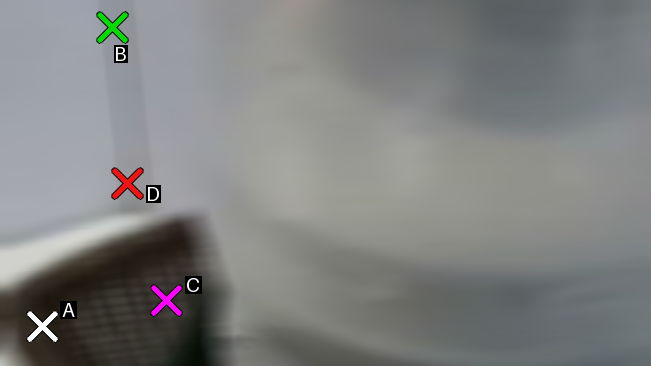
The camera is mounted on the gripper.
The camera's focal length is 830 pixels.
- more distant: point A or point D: point D
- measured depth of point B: 67.5 cm
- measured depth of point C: 48.1 cm
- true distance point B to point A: 33.0 cm
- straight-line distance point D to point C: 27.2 cm
